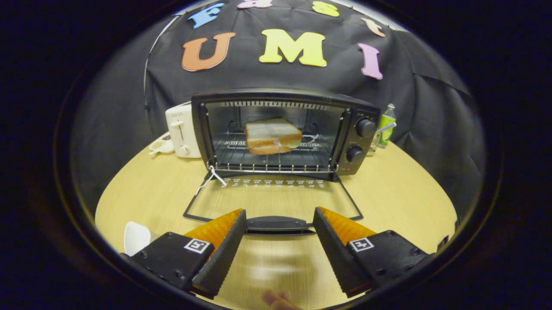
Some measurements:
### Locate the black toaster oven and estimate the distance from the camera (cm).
[362, 142], 23.8 cm

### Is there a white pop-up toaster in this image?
yes

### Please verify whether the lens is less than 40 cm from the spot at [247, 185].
yes

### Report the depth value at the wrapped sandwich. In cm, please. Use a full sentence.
The depth of the wrapped sandwich is 23.8 cm.

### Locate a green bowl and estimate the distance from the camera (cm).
I don't see a green bowl.

